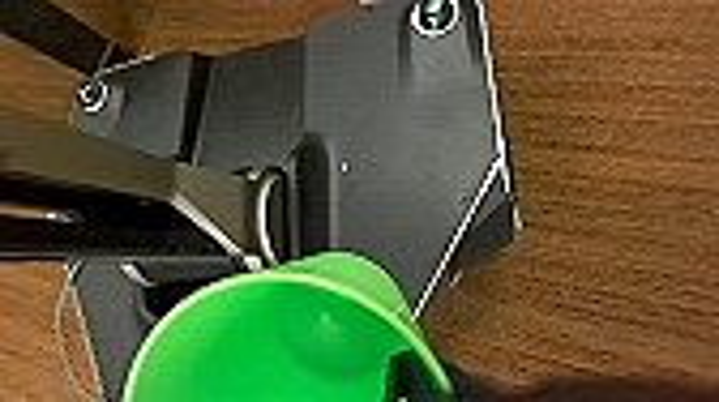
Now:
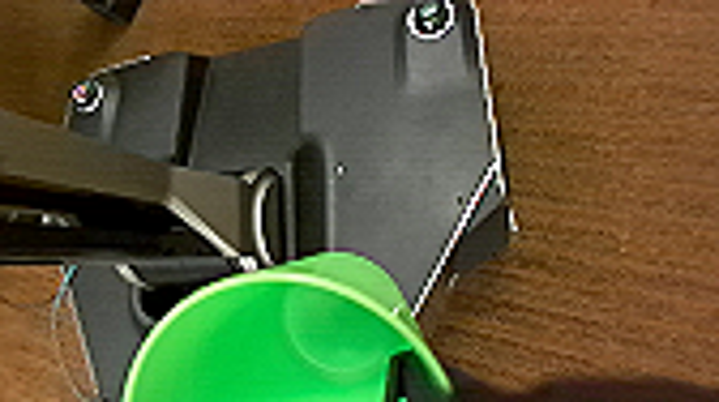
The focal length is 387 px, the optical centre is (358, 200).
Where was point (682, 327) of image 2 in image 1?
[688, 325]
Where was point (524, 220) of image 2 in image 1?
[528, 217]
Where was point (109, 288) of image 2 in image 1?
[113, 285]
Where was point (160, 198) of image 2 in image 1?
[163, 194]
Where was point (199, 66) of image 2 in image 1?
[203, 65]
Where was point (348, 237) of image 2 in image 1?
[352, 236]
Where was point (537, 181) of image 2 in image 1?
[541, 179]
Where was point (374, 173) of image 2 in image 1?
[378, 170]
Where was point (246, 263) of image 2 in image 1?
[250, 261]
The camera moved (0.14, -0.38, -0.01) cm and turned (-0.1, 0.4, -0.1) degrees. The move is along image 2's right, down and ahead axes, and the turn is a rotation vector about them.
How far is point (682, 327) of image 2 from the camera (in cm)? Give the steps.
Match in image 1: (688, 325)
Lens distortion: small
Without the rotation = (688, 325) rotated by (0.1, -0.4, 0.1) degrees = (683, 324)
Parallax in y = 324 - 327 = -3 px, too small to triangulate
Estimated depth ~ 59.2 cm
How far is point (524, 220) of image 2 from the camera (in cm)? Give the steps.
Match in image 1: (528, 217)
Lens distortion: small
Without the rotation = (528, 217) rotated by (0.1, -0.4, 0.1) degrees = (525, 217)
Parallax in y = 217 - 220 = -3 px, too small to triangulate
Estimated depth ~ 66.1 cm
